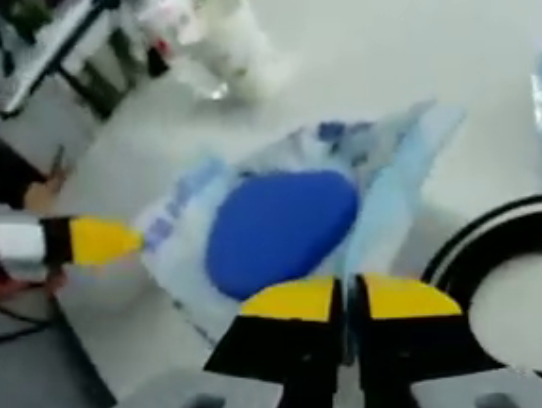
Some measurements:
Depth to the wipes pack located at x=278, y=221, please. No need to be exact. 189 mm
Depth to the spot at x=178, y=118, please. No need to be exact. 424 mm
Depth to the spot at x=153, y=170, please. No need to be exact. 394 mm
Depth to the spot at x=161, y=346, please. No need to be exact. 260 mm
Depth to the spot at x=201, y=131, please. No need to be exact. 378 mm
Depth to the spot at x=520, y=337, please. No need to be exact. 138 mm
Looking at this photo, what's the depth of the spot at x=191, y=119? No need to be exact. 403 mm
